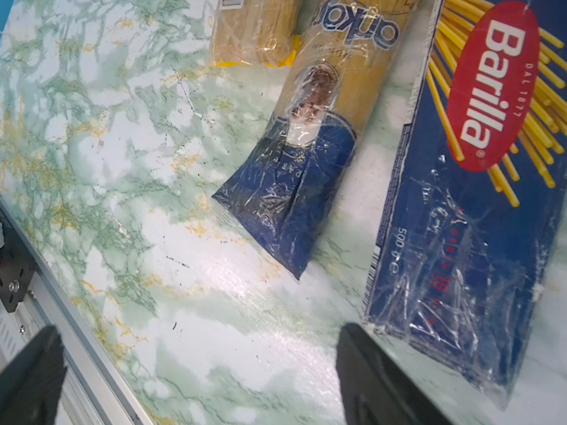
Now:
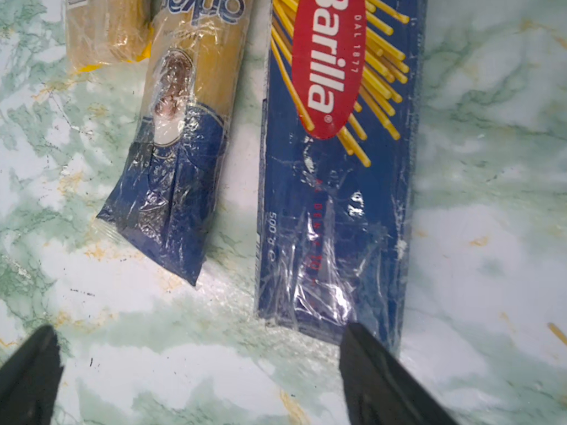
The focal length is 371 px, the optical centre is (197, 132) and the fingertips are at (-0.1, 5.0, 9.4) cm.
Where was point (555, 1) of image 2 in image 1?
out of view
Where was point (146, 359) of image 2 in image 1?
[230, 336]
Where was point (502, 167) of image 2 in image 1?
out of view
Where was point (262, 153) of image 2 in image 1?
[395, 173]
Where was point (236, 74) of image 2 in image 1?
[376, 95]
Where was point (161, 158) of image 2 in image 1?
[290, 157]
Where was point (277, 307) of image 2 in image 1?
[391, 316]
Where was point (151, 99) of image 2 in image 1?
[289, 103]
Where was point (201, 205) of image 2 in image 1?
[320, 208]
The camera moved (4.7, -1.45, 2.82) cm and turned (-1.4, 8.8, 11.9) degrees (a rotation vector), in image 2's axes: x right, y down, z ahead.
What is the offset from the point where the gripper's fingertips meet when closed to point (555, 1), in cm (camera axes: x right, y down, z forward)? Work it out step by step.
In image 1: out of view, so can't triangulate
Estimated depth: about 16.4 cm
Right of the camera: about 15.9 cm
Down from the camera: about -5.5 cm
From the fingertips = (right, down, depth) - fingertips = (15.9, -5.5, 16.4) - (-0.1, 5.0, 9.4) = (16.0, -10.5, 7.0) cm
Between the fingers? no
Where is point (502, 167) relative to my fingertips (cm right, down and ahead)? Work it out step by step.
In image 1: out of view, so can't triangulate
Estimated depth: about 17.1 cm
Right of the camera = (x - centre x) * depth / focal length = (502 - 197) * 17.1 / 371 = 14.1 cm
Down from the camera = (y - centre y) * depth / focal length = (167 - 132) * 17.1 / 371 = 1.6 cm
From the fingertips = (right, down, depth) - fingertips = (14.1, 1.6, 17.1) - (-0.1, 5.0, 9.4) = (14.2, -3.4, 7.7) cm
Between the fingers? no
